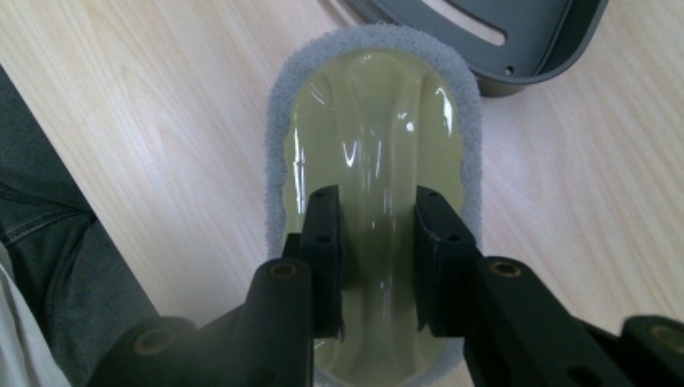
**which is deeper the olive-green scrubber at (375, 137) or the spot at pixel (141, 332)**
I'd go with the olive-green scrubber at (375, 137).

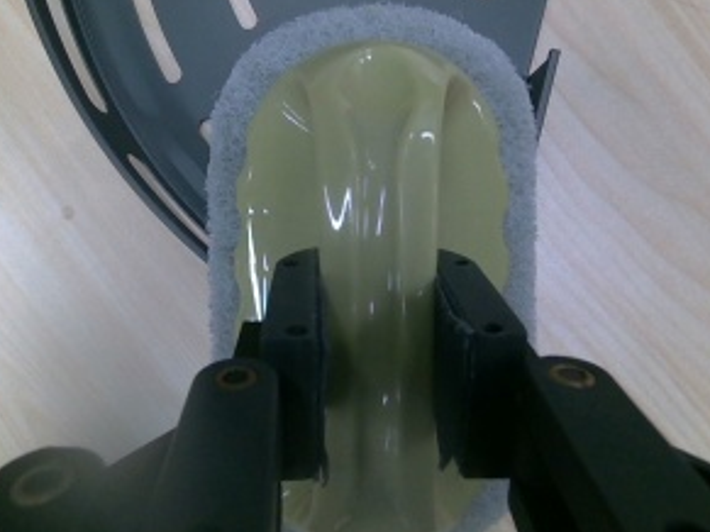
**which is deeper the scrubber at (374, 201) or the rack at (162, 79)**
I'd go with the rack.

